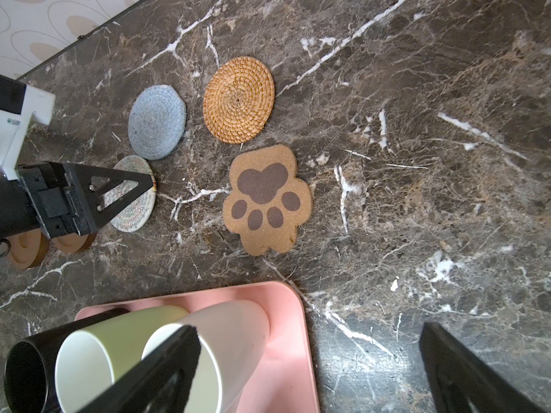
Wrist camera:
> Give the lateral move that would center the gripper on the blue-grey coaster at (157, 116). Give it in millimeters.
225 mm left or so.
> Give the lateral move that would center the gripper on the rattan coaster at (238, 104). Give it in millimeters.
94 mm left or so.
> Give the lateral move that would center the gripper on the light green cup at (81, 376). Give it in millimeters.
232 mm left or so.
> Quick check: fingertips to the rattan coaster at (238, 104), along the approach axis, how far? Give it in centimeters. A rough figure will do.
Looks like 26 cm.
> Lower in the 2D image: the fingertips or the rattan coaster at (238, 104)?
In the 2D image, the fingertips appear lower than the rattan coaster at (238, 104).
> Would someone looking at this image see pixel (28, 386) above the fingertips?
No.
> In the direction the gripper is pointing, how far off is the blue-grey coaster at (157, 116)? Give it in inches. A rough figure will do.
It's 12 in.
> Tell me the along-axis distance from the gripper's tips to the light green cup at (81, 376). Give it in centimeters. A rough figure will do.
About 7 cm, forward only.
